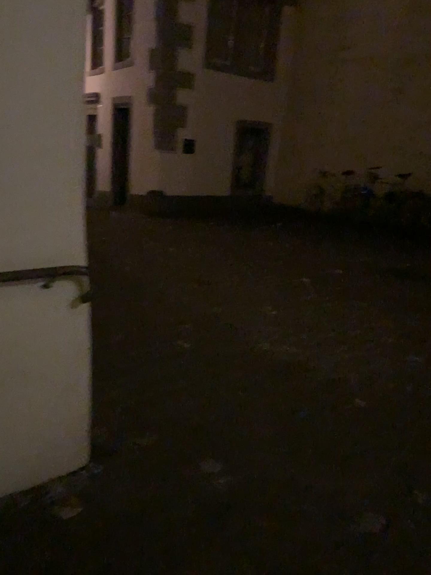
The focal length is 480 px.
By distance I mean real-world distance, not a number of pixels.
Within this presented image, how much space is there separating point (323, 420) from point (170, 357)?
1016 millimetres

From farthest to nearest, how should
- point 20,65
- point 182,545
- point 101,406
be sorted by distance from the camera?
point 101,406 → point 182,545 → point 20,65

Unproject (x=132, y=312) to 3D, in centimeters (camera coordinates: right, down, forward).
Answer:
(-63, 24, 368)

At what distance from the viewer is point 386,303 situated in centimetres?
442

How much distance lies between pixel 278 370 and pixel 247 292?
1.60 metres

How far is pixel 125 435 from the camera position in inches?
84.9

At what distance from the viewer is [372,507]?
6.02 ft

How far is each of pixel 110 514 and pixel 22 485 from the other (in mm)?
390

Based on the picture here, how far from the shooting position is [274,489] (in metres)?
1.90

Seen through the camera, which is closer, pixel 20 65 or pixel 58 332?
pixel 20 65

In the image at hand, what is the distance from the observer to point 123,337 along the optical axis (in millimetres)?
3178

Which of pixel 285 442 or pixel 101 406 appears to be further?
pixel 101 406

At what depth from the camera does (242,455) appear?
2086 mm

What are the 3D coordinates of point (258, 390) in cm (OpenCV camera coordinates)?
(24, 62, 267)

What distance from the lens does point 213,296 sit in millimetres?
4266

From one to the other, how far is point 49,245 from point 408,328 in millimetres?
3115

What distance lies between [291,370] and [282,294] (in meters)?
1.60

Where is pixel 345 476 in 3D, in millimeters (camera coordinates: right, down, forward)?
(551, 819, 2002)

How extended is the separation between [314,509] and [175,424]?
0.76 metres

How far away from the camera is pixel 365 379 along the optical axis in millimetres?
2924

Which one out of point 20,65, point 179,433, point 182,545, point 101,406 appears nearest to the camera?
point 20,65

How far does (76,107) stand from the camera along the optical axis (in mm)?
1529
